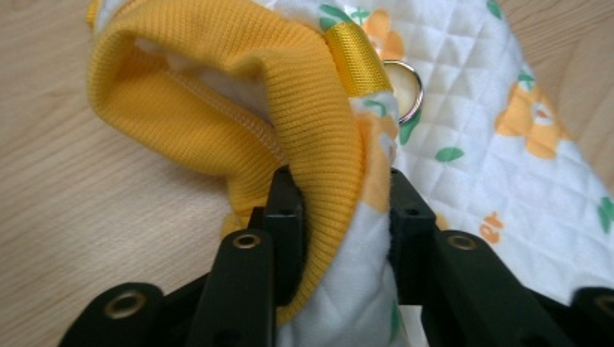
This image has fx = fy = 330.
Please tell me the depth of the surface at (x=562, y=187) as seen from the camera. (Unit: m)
I'd estimate 0.126 meters.
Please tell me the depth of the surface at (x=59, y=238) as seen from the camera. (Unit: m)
I'd estimate 0.108 meters.
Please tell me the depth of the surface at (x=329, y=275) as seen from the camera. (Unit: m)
I'd estimate 0.074 meters.
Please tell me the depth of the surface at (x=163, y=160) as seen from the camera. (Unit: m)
I'd estimate 0.121 meters.
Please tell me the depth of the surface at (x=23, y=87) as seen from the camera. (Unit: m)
I'd estimate 0.127 meters.
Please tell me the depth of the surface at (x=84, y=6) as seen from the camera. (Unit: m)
I'd estimate 0.143 meters.
